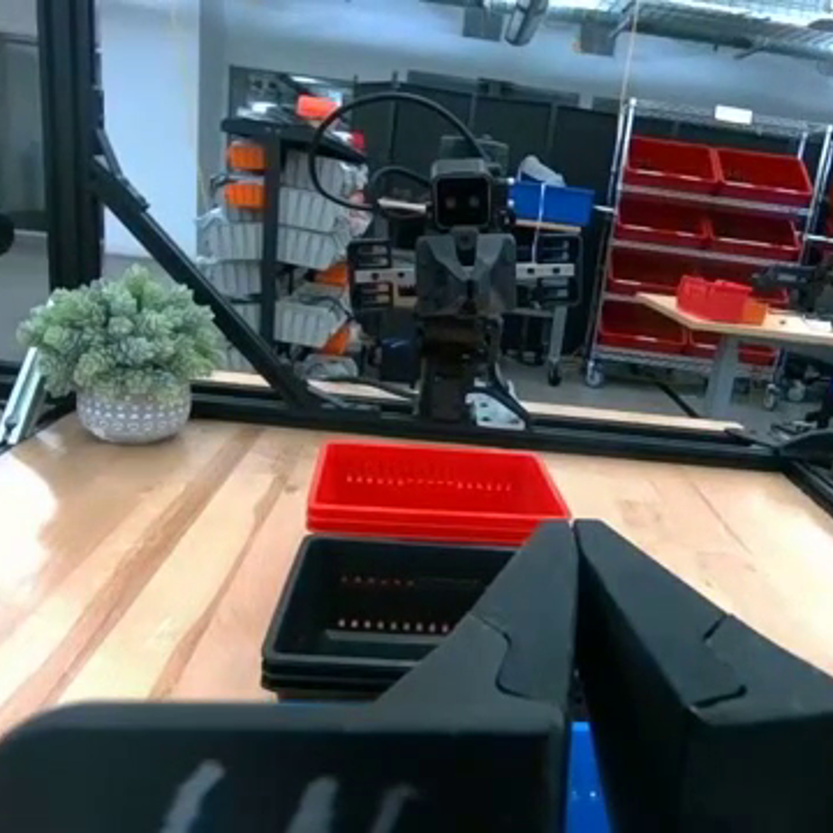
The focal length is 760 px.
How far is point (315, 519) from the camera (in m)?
0.396
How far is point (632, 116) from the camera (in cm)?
438.7
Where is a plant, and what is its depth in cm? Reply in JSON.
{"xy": [126, 336], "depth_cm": 59.5}
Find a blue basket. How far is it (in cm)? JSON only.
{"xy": [556, 204], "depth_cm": 416.3}
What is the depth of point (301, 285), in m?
2.753
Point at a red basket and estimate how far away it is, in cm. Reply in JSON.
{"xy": [674, 165], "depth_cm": 435.5}
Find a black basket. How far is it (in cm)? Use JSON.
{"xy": [378, 593], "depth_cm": 39.7}
